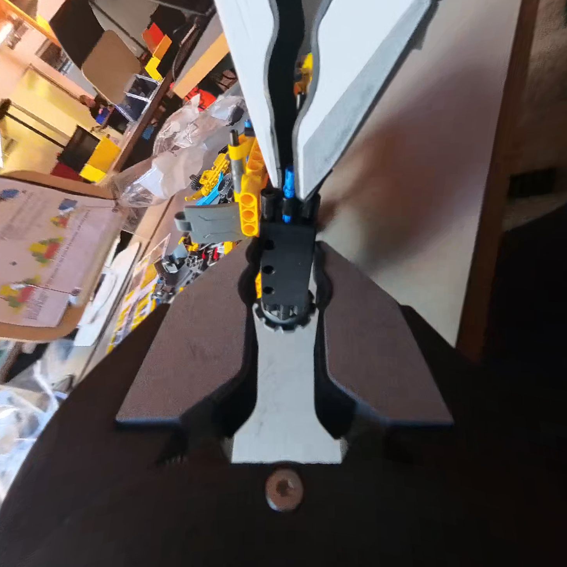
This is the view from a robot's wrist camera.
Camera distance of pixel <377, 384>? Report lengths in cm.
7.2 centimeters.
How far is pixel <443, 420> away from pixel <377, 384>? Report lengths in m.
0.014 meters.
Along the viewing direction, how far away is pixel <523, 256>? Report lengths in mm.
261 millimeters.
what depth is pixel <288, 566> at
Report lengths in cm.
4.4 centimeters.
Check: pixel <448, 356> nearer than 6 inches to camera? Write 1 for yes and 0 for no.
1
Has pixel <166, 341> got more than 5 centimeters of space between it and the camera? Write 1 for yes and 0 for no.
1
